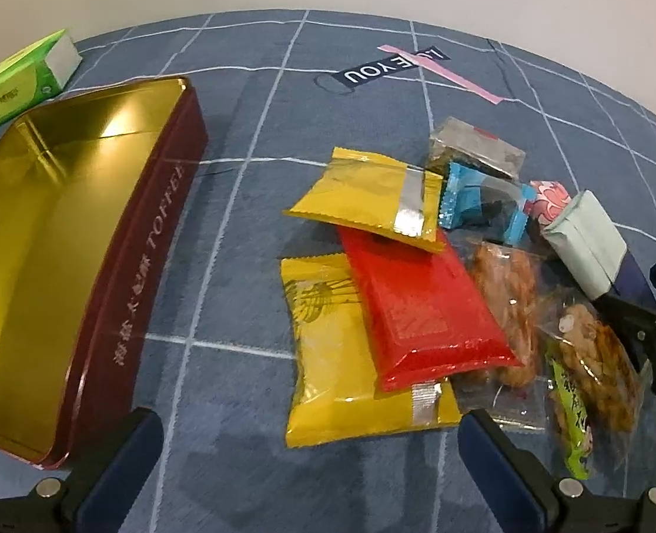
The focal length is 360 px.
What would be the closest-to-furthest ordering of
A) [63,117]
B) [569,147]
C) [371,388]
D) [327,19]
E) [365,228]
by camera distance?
[371,388], [365,228], [63,117], [569,147], [327,19]

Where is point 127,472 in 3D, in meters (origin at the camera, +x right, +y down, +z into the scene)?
(-0.051, 0.051, 0.070)

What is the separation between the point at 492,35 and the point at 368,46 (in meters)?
0.189

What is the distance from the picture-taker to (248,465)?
0.136 metres

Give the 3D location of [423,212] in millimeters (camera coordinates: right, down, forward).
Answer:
(46, -27, 170)

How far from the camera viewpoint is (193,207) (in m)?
0.206

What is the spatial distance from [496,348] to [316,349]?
75 millimetres

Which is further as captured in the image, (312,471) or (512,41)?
(512,41)

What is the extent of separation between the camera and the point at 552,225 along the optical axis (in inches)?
6.70

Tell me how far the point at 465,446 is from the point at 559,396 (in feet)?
0.283

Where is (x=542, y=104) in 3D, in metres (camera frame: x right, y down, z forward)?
(0.216, -0.168, 0.291)

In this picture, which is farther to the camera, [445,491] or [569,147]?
[569,147]

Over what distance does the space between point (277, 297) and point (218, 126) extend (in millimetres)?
148

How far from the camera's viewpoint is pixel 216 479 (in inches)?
5.18

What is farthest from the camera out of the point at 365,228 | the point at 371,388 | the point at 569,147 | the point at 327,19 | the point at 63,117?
the point at 327,19

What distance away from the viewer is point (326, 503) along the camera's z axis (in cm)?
12.9

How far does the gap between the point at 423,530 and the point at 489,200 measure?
0.559ft

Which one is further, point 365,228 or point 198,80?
point 198,80

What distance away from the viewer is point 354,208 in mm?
163

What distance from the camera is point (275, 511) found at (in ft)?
0.413

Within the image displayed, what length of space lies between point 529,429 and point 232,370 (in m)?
0.148

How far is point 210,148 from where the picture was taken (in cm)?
23.2

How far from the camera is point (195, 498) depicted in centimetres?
12.6
